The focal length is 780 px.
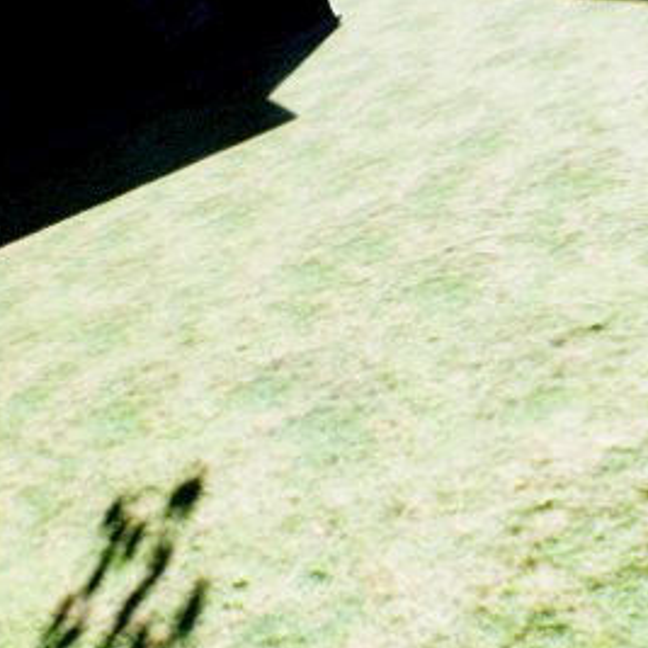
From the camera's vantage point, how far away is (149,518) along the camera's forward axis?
4984mm

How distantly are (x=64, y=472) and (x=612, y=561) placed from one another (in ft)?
12.6

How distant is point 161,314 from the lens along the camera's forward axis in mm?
7223

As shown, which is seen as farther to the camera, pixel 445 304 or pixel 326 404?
pixel 445 304

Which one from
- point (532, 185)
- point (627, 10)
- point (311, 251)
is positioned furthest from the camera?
point (627, 10)

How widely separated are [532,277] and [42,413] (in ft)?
13.5

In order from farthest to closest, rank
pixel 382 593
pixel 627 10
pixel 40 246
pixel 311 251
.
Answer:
pixel 40 246 > pixel 627 10 > pixel 311 251 > pixel 382 593

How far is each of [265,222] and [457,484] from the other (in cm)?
444

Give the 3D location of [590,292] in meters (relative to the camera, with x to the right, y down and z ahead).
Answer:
(1.71, -0.23, 4.98)

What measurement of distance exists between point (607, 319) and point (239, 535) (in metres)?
2.51

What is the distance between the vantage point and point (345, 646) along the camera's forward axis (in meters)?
3.72

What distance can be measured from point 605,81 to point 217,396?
16.1ft

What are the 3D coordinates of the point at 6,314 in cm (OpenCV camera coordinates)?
(-359, -16, 882)

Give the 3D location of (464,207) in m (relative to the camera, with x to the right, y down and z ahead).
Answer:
(1.20, -1.02, 6.54)

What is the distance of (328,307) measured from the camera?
6133mm

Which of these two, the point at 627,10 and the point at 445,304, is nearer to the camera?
the point at 445,304

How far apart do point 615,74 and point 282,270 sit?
388 cm

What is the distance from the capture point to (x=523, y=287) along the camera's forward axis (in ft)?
17.4

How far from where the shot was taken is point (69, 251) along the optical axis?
383 inches

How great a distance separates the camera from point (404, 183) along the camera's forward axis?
24.3 feet

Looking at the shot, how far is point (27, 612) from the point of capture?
4.75 meters

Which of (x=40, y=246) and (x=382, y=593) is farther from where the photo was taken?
(x=40, y=246)

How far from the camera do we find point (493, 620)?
3.52 m
